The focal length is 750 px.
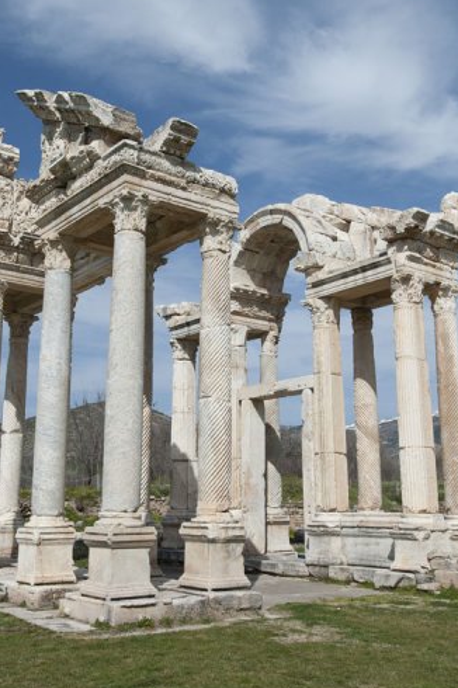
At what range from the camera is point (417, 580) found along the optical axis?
16.1 m

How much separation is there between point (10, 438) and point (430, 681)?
1511 cm

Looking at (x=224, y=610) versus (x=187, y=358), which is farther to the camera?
(x=187, y=358)

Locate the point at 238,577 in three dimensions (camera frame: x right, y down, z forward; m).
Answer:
(0.15, 3.88, 12.61)

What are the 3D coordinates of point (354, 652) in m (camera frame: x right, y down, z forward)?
(1.57, 3.84, 9.51)

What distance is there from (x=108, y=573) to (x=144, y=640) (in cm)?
157

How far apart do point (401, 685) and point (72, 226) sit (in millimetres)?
9719

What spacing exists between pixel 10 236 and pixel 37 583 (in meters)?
8.43

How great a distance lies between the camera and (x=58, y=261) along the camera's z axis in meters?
14.6

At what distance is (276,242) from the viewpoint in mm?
21836

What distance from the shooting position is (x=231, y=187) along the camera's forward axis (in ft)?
46.2

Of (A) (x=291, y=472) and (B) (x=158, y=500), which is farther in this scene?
(A) (x=291, y=472)

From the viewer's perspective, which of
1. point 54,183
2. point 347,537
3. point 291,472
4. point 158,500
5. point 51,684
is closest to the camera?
point 51,684

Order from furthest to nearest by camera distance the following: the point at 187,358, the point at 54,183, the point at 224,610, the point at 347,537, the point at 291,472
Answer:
1. the point at 291,472
2. the point at 187,358
3. the point at 347,537
4. the point at 54,183
5. the point at 224,610

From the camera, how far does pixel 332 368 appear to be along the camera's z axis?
19.6m

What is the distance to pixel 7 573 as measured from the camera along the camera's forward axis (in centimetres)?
1634

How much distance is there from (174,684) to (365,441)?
13.2m

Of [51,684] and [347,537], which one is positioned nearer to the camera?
[51,684]

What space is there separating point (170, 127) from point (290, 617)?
27.6 ft

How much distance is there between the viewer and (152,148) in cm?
1305

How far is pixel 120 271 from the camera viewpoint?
12530 mm

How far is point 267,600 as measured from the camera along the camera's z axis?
1412 cm

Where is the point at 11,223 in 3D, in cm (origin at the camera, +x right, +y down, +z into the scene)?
(-518, -288, 1775)
